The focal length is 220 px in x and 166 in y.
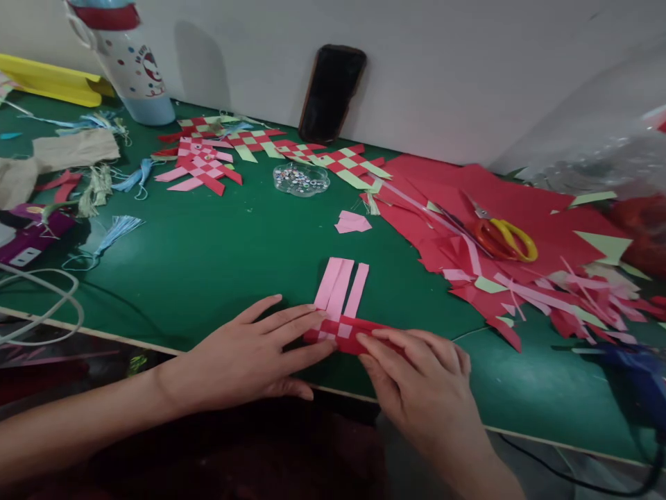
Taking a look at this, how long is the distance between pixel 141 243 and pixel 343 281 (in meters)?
0.277

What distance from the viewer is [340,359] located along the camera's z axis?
0.254 m

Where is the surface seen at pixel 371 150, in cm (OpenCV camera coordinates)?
(7.6, -27.6, 48.0)

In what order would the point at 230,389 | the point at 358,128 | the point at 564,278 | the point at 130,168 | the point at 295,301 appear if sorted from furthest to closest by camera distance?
the point at 358,128, the point at 564,278, the point at 130,168, the point at 295,301, the point at 230,389

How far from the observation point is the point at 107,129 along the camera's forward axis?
306 millimetres

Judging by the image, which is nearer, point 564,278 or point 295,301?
point 295,301

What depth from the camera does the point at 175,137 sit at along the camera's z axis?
0.354m

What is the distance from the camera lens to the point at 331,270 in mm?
299

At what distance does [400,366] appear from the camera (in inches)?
8.56

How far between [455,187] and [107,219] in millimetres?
593

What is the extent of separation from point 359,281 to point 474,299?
0.164m

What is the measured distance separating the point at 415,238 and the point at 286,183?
0.802ft

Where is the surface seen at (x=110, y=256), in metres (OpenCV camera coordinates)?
(-0.279, 0.012, 0.222)

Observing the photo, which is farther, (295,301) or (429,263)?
(429,263)

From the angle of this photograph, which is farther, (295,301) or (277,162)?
(277,162)

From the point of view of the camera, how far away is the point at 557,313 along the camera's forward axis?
1.241ft

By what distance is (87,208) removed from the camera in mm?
239

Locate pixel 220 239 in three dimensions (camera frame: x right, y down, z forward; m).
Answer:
(-0.157, -0.019, 0.279)

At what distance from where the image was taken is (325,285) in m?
0.287

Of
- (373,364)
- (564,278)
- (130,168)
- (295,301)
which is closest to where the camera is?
(373,364)

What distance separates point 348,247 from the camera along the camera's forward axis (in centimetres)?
33.3

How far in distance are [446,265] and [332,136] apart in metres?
0.378

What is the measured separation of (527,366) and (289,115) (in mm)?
653
